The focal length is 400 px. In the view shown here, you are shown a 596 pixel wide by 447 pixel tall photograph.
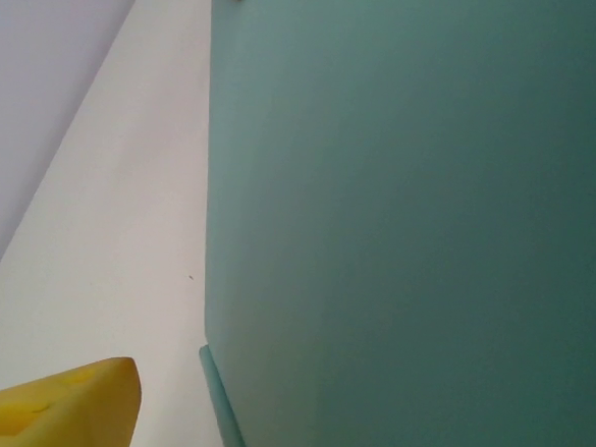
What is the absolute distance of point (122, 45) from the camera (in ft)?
1.66

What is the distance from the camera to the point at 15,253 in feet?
1.37

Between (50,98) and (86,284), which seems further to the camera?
(50,98)

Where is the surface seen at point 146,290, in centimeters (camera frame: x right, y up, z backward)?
(-11.9, -5.3, -30.9)

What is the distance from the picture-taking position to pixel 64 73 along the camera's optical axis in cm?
56.0

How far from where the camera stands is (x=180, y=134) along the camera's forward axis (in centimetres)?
37.1

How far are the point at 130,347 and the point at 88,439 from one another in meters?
0.24

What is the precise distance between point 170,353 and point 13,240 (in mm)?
286

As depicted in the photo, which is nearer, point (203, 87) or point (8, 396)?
point (8, 396)

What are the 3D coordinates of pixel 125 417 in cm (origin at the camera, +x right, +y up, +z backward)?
(-3.9, -4.4, -8.8)

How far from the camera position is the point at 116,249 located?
0.34 metres

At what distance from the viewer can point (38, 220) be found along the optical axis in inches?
16.75

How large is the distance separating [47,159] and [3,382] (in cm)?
25.8

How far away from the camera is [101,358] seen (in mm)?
302

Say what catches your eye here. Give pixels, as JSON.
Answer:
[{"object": "teal panel", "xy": [423, 229]}]

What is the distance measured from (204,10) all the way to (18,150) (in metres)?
0.31

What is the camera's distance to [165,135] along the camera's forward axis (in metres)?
0.38

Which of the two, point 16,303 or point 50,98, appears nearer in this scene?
point 16,303
